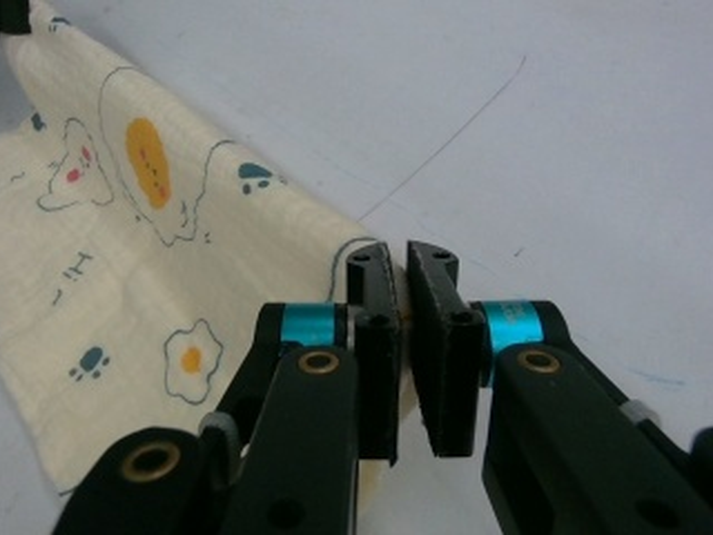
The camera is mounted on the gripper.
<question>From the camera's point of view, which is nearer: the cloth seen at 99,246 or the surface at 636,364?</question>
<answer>the surface at 636,364</answer>
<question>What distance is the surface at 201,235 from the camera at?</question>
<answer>roughly 0.181 m</answer>
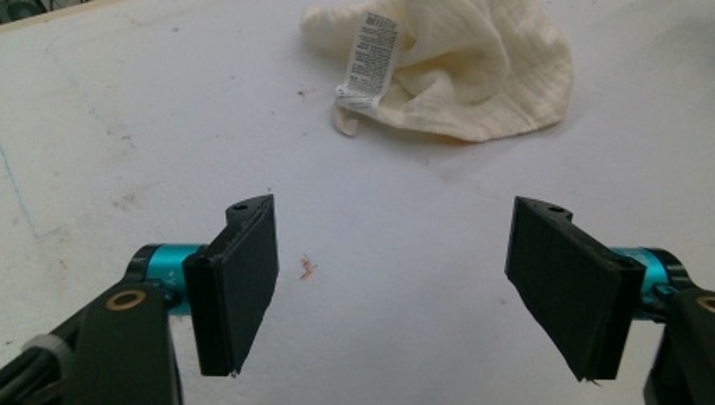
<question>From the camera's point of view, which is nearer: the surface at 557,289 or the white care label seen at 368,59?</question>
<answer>the surface at 557,289</answer>
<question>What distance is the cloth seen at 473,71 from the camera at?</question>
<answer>roughly 0.225 m</answer>
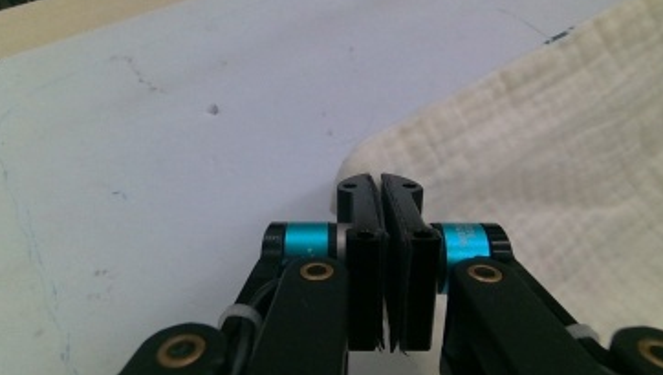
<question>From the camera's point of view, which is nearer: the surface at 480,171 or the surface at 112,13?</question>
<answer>the surface at 480,171</answer>
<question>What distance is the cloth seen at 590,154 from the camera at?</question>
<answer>roughly 0.171 m</answer>
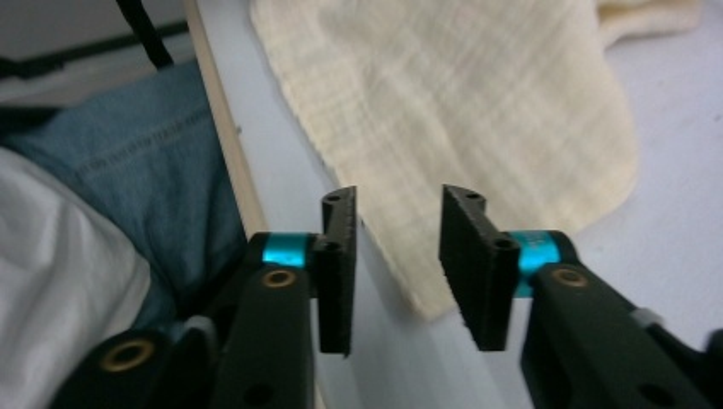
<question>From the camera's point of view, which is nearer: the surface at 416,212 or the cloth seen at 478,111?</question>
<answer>the surface at 416,212</answer>
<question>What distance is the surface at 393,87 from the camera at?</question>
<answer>roughly 0.185 m</answer>
